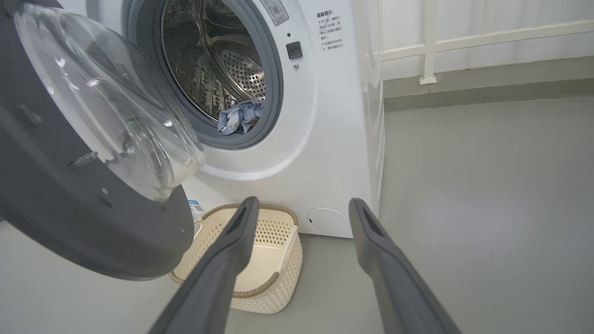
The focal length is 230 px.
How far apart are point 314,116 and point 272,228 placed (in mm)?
333

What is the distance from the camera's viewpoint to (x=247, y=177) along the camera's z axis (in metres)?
0.534

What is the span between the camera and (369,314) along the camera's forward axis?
1.385 ft

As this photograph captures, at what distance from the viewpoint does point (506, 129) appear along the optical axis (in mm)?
746

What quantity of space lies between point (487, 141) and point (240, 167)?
781mm

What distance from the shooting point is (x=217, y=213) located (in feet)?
1.983

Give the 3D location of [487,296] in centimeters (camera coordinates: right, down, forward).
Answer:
(34.0, 23.2, 38.9)

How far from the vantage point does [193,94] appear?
1.851 ft

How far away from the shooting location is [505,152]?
0.661 metres

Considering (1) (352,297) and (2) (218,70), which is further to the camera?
(2) (218,70)

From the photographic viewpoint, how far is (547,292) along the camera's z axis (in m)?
0.364

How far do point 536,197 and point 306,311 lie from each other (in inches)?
23.55

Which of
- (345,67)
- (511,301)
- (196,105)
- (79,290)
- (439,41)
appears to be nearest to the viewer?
(345,67)

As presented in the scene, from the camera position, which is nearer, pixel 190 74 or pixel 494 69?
pixel 190 74

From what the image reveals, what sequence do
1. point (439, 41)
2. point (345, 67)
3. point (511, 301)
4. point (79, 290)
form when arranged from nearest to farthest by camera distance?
point (345, 67) < point (511, 301) < point (79, 290) < point (439, 41)

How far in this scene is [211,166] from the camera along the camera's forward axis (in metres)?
0.564

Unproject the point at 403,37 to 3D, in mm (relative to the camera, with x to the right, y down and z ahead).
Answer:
(464, -565, 968)

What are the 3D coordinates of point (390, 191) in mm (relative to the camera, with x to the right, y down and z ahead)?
(275, 72, 660)

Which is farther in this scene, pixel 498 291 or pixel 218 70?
pixel 218 70

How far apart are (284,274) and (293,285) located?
0.065 meters

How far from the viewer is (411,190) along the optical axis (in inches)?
25.34

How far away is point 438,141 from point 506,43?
0.613 metres

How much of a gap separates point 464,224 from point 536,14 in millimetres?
938
